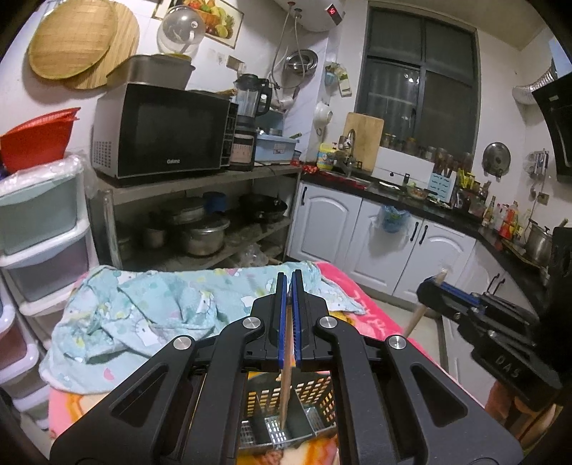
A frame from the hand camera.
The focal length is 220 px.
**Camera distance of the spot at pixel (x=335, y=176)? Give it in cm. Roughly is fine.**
around 135 cm

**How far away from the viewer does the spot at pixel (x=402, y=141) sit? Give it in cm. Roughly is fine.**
around 158 cm

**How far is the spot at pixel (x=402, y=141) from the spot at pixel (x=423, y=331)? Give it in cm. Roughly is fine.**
around 149 cm

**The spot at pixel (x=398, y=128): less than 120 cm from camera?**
no

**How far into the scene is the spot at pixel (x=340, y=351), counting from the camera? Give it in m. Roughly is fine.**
around 0.06 m

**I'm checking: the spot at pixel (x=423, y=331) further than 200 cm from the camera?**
no

